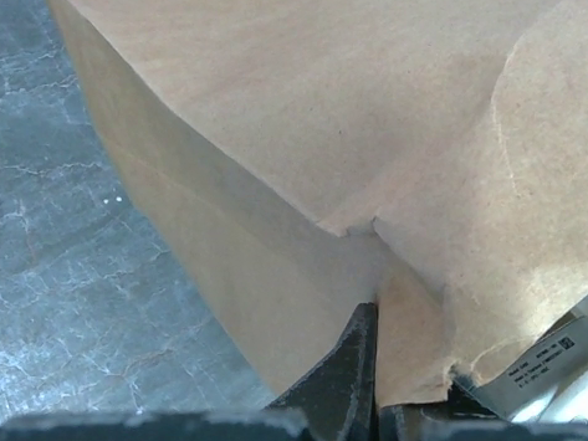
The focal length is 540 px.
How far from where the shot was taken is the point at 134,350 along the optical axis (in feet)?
1.137

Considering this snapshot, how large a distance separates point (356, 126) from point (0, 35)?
1.016 feet

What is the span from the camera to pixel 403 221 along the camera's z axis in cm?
9.6

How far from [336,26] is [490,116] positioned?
0.208 feet

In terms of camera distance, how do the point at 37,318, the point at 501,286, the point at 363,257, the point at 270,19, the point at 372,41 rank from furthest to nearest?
the point at 37,318 → the point at 270,19 → the point at 372,41 → the point at 363,257 → the point at 501,286

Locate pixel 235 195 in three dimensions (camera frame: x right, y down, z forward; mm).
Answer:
(-14, -6, 143)

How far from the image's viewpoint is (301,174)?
0.396ft

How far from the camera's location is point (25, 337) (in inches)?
13.13

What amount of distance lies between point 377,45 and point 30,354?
29.0cm

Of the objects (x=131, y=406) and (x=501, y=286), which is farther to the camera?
(x=131, y=406)

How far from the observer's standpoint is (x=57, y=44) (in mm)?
360

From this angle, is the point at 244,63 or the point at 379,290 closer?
the point at 379,290

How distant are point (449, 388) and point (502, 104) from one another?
2.08 inches

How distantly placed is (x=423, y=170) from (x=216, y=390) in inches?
11.47

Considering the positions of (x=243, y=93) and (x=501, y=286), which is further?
(x=243, y=93)

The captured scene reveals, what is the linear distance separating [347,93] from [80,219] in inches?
10.43

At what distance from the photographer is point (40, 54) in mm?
357

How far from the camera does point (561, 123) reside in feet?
0.307

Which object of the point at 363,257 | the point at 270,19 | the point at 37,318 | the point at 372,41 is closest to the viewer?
the point at 363,257

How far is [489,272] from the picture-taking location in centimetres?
8.4

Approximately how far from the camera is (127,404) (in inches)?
13.44

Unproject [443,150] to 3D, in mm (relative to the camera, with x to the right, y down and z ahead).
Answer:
(28, -13, 99)

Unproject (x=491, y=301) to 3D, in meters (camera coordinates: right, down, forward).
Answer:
(0.032, 0.013, 0.082)
